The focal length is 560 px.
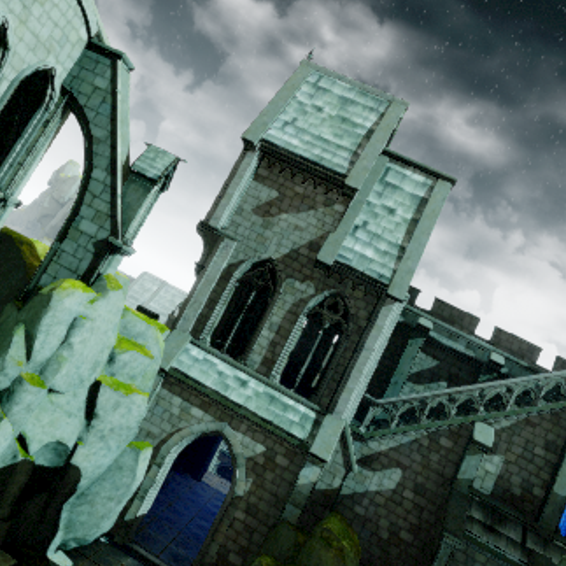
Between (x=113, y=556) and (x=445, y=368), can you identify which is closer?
(x=113, y=556)

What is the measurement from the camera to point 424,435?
22.5m

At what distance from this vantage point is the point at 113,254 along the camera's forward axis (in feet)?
59.9

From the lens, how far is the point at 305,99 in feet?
82.3

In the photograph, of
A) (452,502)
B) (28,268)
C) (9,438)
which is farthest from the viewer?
(452,502)

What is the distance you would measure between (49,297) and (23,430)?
383cm

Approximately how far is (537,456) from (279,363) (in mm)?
10203

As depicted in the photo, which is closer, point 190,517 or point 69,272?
point 69,272

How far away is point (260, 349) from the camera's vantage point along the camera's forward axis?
22.8 m

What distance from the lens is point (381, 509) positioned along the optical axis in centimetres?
2233

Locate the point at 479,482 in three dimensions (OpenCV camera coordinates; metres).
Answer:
(7.33, 7.25, 22.12)

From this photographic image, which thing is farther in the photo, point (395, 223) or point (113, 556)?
point (395, 223)

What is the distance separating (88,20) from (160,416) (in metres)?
14.7

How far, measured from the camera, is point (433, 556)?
20548mm

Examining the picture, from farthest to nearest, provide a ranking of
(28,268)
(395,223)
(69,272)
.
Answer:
(395,223), (28,268), (69,272)

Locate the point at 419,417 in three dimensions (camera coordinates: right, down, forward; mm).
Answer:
(5278, 5011, 22507)

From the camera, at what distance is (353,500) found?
73.7 ft

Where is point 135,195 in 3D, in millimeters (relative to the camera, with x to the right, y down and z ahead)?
(-4951, -3051, 18630)

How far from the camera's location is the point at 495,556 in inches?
813

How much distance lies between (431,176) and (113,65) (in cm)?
1455

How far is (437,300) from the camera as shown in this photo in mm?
29052

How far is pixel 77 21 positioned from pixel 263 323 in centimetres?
1307

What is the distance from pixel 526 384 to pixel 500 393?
1.06 metres
